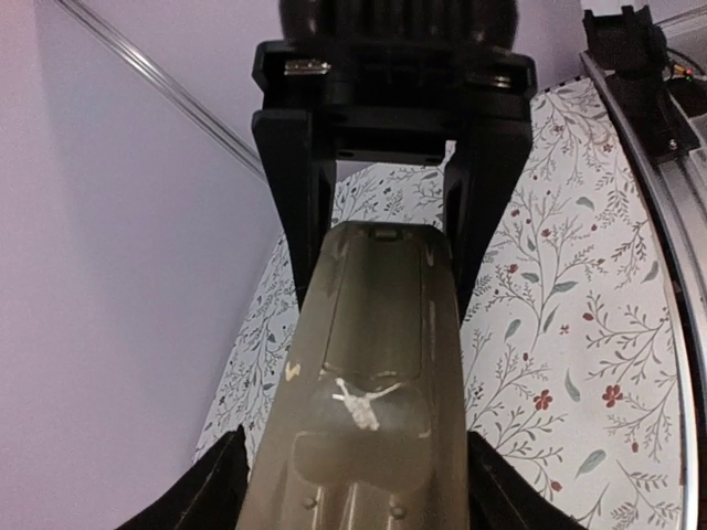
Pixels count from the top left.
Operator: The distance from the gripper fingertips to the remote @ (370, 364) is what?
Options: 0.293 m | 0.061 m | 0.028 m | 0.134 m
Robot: 0.028 m
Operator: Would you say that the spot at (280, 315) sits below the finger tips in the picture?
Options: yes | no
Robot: no
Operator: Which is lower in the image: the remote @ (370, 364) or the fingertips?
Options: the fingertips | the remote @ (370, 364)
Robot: the fingertips
